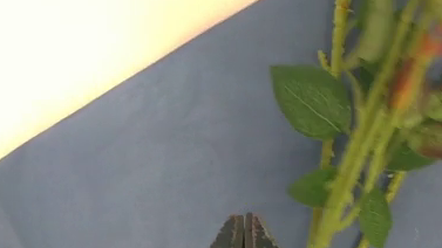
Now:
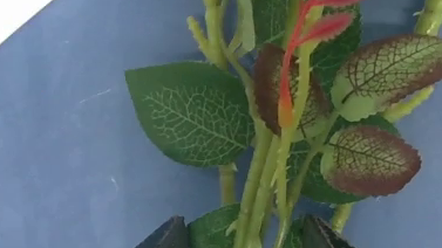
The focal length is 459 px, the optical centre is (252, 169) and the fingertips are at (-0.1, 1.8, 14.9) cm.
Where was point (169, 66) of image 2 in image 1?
[301, 68]
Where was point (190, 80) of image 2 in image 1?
[314, 81]
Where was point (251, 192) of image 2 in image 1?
[349, 161]
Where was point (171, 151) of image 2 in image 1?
[294, 122]
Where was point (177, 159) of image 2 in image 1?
[296, 128]
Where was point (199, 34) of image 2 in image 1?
[325, 62]
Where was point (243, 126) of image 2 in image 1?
[345, 117]
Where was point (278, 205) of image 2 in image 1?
[371, 170]
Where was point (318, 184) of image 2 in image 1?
[405, 155]
